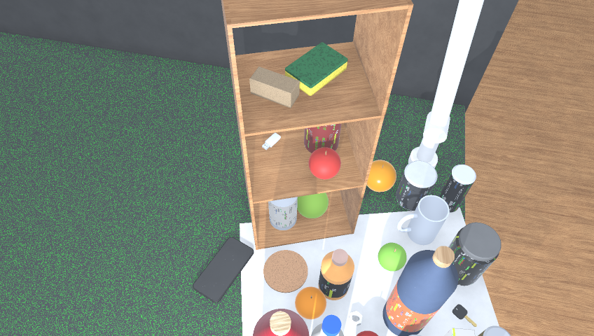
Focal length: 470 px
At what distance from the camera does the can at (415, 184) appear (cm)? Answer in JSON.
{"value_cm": 104.0}
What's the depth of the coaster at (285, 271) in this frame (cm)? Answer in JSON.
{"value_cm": 103.1}
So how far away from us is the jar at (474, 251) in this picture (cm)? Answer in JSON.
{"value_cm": 91.4}
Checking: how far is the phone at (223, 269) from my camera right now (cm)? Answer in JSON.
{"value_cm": 102.6}
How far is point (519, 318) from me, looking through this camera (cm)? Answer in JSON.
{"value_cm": 173.3}
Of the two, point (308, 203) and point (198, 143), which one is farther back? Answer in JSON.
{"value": "point (198, 143)"}
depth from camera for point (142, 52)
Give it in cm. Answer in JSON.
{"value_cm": 141.6}
